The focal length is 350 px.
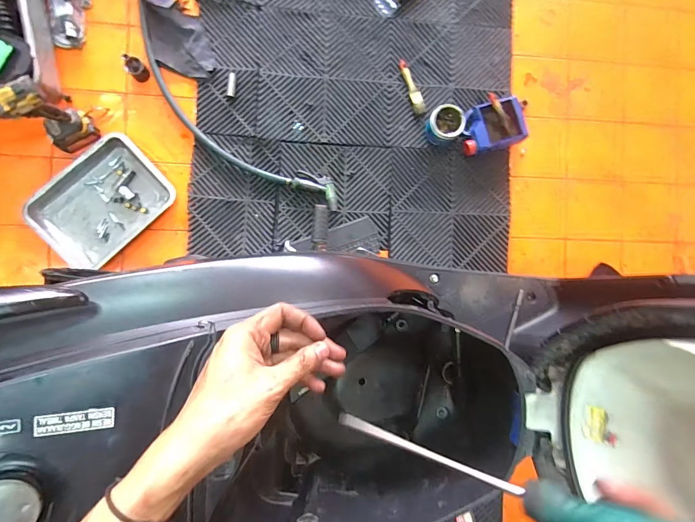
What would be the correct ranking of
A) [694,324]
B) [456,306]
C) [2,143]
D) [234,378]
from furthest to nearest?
[2,143] → [456,306] → [694,324] → [234,378]

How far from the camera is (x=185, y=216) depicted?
101.8 cm

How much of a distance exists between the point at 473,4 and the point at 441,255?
0.79 metres

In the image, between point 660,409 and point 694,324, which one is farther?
point 660,409

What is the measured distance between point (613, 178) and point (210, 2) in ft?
4.55

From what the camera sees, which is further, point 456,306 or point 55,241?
point 55,241

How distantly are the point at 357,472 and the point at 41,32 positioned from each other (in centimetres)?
126.2

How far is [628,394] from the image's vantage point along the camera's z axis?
1.401ft

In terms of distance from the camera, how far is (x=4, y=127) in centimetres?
94.8

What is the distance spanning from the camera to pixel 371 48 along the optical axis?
1068 millimetres

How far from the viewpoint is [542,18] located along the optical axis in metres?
1.12

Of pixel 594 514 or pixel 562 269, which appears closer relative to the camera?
pixel 594 514

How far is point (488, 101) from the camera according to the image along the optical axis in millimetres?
1051

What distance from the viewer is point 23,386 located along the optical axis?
27.6cm

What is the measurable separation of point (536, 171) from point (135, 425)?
119.2 cm

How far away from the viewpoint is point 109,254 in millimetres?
1001

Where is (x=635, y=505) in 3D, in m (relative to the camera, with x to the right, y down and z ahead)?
(0.163, 0.138, 0.198)

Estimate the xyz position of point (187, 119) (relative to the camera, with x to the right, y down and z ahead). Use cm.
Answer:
(-46.2, -40.8, 101.1)

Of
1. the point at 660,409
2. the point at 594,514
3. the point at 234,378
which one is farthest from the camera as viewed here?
the point at 660,409

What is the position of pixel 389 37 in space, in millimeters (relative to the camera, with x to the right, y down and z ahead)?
(129, -681, 1068)

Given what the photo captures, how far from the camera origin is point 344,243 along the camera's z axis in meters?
1.07

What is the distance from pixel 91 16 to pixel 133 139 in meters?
0.34

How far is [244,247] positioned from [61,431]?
77.7 centimetres
